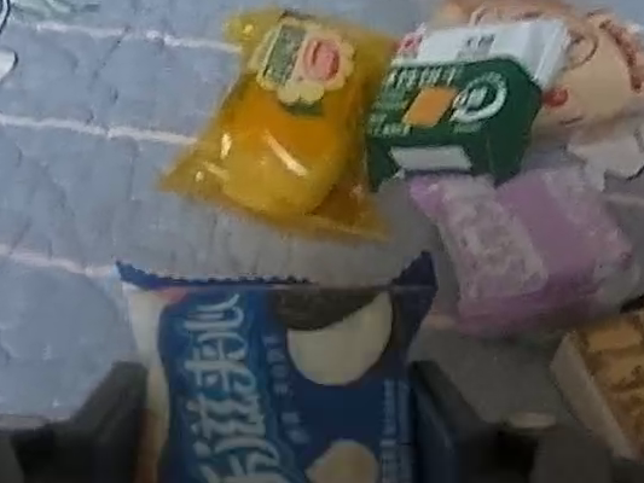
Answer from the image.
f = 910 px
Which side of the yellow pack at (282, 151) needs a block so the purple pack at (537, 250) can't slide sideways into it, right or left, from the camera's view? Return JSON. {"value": "right"}
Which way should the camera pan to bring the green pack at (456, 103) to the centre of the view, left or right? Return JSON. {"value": "right"}
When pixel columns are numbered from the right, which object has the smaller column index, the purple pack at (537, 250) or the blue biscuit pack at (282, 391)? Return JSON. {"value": "the purple pack"}
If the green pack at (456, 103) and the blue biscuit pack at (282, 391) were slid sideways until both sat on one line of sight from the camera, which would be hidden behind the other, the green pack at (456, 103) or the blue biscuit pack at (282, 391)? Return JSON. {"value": "the green pack"}
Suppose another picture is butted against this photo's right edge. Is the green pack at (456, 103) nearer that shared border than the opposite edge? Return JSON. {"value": "yes"}
